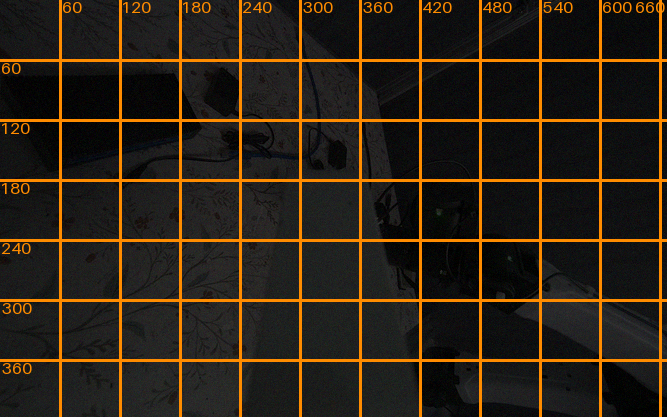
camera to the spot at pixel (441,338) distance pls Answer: The depth is 798 mm.
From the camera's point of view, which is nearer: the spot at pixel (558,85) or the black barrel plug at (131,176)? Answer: The black barrel plug at (131,176), it seems.
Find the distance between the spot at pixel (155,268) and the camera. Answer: I'd say 260 mm.
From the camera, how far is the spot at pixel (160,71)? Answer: The spot at pixel (160,71) sits about 309 mm away.
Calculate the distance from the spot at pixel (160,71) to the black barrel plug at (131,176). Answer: Roughly 139 mm.
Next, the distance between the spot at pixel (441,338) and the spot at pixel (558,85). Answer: Close to 718 mm.
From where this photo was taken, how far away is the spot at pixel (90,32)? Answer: Close to 259 mm.
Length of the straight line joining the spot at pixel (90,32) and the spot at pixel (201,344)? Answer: Close to 335 mm.
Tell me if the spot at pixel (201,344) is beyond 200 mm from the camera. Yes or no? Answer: yes
